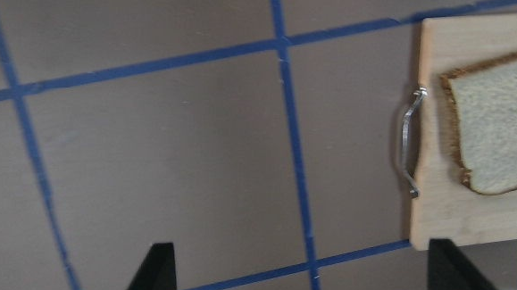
Say whether the cutting board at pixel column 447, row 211 is less than 20 centimetres from the pincer tips. Answer: No.
What movement along the gripper's own three axes takes its tips to the bread? Give it in centimetres. Number only. Positive means left and up and forward. Answer: (-20.9, +3.9, +23.8)
